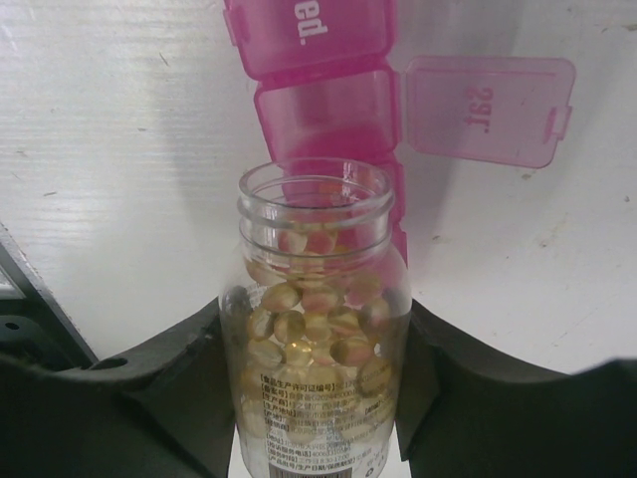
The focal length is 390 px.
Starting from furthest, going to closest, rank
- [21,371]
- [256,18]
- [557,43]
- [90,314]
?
[90,314]
[557,43]
[256,18]
[21,371]

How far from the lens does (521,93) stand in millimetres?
89

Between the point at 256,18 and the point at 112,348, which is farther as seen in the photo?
the point at 112,348

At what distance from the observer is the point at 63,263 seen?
0.575 feet

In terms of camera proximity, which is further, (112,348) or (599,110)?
(112,348)

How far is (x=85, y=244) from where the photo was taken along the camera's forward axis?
0.168 meters

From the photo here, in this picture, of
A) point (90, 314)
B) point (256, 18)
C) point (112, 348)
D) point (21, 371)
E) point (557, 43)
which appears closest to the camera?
point (21, 371)

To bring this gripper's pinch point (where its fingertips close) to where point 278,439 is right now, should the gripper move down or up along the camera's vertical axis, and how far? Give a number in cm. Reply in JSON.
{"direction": "down", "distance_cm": 3.3}

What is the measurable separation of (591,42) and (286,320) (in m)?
0.123

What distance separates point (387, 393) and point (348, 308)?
0.097 ft

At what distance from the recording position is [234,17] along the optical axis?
3.58 inches

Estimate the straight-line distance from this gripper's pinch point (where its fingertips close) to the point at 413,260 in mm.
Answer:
54

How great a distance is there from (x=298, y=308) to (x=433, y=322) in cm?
3.7

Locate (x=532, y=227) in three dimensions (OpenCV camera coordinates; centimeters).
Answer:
(9.2, -0.6, 16.6)

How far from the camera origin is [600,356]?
0.239 metres

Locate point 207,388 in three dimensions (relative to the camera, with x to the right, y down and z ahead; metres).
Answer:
(-0.027, 0.035, 0.091)

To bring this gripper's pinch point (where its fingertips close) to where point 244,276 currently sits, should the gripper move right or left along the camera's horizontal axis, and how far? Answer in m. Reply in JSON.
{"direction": "left", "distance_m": 0.017}

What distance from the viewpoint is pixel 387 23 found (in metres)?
0.093

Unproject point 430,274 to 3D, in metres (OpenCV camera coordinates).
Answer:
(0.053, 0.016, 0.185)

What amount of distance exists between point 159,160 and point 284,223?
80 mm

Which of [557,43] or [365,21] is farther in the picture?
[557,43]

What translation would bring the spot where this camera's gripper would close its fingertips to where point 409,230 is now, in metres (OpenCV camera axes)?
(0.040, -0.022, 0.017)

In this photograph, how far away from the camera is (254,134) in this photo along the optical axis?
5.31 inches

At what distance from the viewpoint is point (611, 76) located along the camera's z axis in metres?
0.123

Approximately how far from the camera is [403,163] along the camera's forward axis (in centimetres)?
14.4

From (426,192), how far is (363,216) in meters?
0.074

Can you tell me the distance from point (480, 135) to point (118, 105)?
113 millimetres
